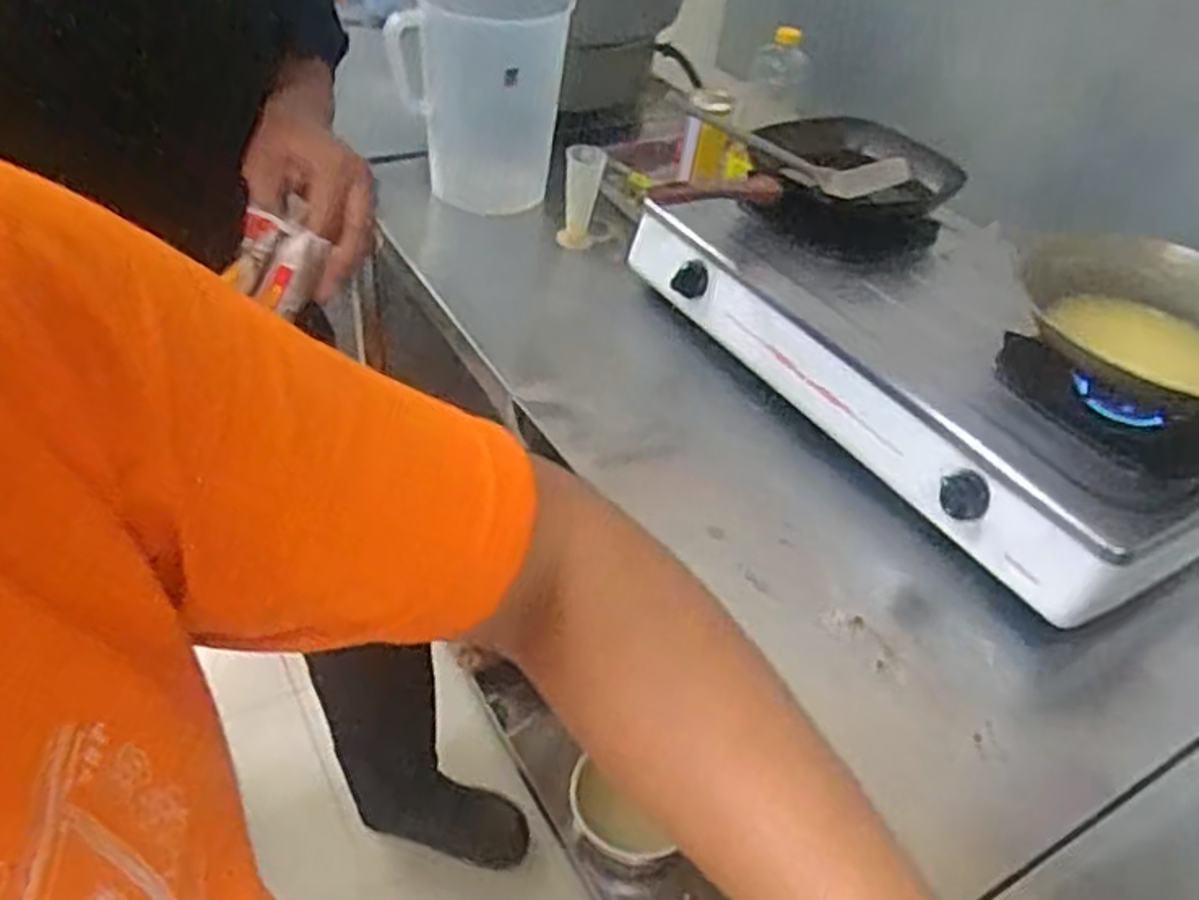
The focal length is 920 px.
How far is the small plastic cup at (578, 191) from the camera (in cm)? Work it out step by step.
Edges: (587, 144), (575, 250)
True span ≈ 14.5 cm
Span in the image = √((587 - 575)² + (250 - 144)²) = 107 px
Depth = focal length · true span / span in the image = 920 · 14.5 / 107 = 124.7 cm
